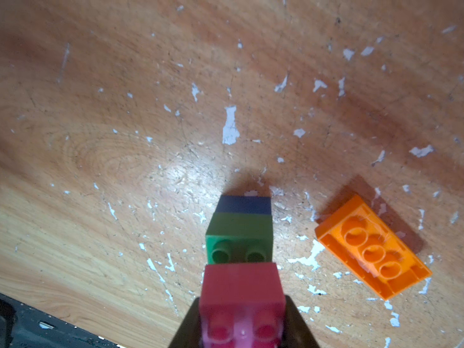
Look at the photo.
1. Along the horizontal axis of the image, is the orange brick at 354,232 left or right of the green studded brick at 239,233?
Right.
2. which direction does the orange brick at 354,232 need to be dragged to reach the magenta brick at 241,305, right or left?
Left.
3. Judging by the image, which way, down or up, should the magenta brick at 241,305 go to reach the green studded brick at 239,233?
Up.
